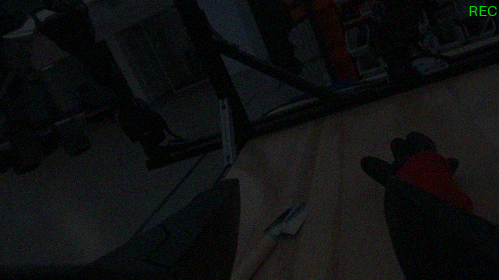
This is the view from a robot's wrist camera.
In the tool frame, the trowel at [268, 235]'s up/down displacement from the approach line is two hundred eight millimetres down.
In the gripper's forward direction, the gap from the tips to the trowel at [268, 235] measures two hundred fifty-six millimetres.
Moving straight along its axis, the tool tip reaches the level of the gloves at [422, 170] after one hundred ninety-five millimetres.
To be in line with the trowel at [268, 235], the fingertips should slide nineteen millimetres to the left.
